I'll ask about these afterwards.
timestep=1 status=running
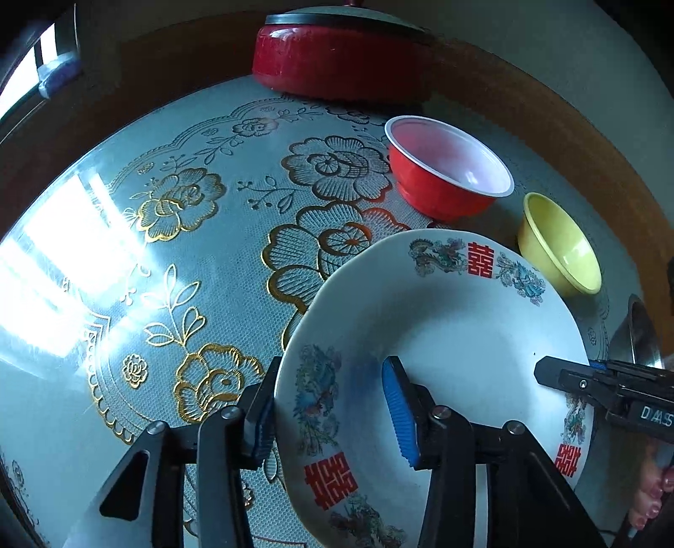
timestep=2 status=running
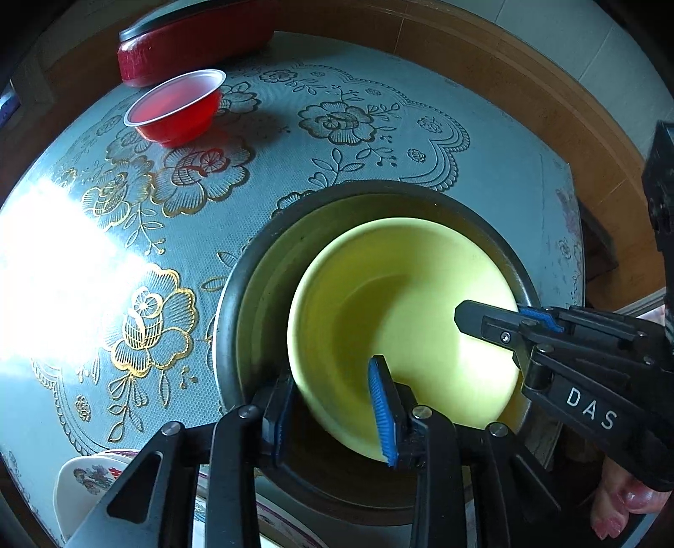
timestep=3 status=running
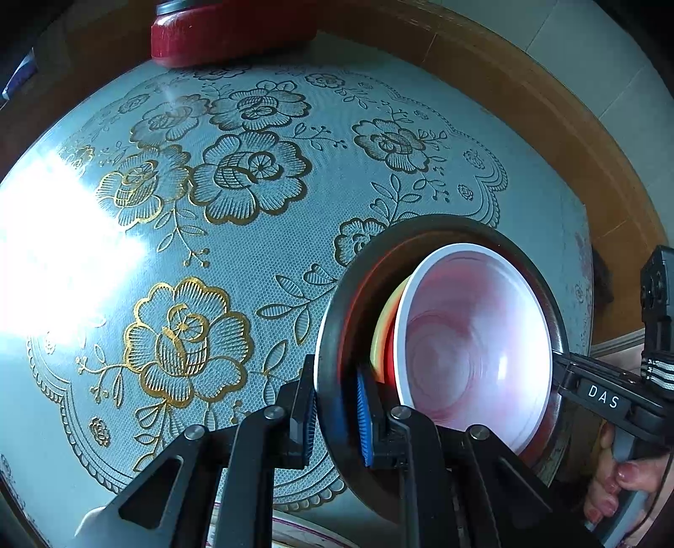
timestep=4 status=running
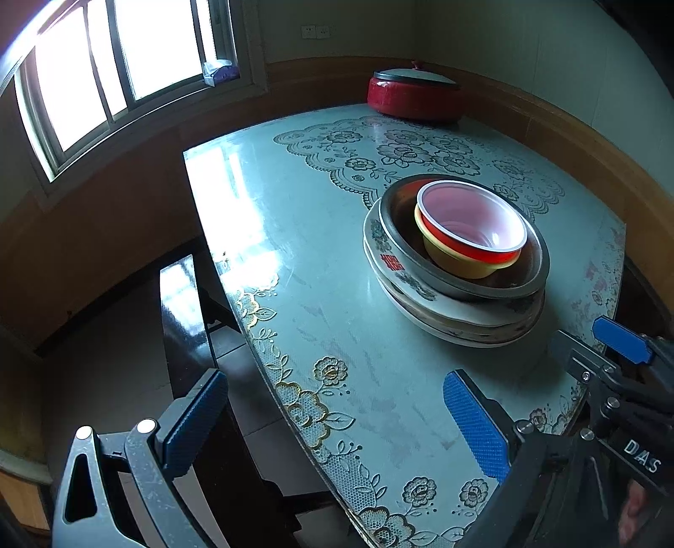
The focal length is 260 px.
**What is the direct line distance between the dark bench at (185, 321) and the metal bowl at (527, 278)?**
Approx. 77.3 centimetres

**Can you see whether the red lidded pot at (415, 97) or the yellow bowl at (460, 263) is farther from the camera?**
The red lidded pot

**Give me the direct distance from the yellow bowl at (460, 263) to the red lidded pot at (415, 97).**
Approx. 65.7 centimetres

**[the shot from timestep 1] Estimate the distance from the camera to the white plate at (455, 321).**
Approx. 14.6 centimetres

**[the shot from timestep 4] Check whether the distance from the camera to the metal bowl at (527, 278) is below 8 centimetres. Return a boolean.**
False

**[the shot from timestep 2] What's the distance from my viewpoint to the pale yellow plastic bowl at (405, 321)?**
Approx. 14.5 centimetres

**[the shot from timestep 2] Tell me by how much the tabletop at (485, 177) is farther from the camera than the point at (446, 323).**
Approx. 10.0 centimetres

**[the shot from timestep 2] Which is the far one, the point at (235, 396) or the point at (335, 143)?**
The point at (335, 143)

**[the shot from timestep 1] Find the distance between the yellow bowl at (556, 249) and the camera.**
Approx. 21.2 centimetres

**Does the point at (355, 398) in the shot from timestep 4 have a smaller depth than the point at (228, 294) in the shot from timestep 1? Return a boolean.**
False

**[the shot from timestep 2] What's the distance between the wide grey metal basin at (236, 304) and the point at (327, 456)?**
Approx. 8.0 centimetres

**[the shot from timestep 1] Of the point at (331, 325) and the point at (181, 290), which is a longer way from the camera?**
The point at (181, 290)

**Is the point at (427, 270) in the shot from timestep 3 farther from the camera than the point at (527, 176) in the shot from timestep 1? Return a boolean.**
False

